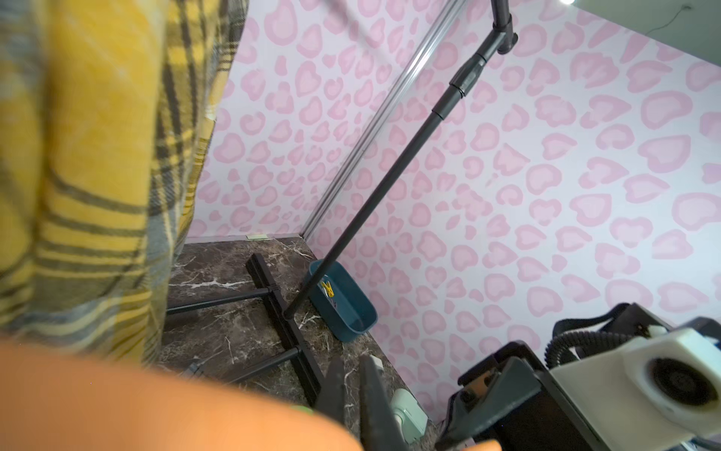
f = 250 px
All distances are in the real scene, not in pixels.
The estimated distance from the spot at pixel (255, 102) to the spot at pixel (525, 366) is 24 in.
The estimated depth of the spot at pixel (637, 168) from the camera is 21 in.
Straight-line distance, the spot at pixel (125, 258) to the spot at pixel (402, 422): 27 in.
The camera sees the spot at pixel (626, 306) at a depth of 8 in.
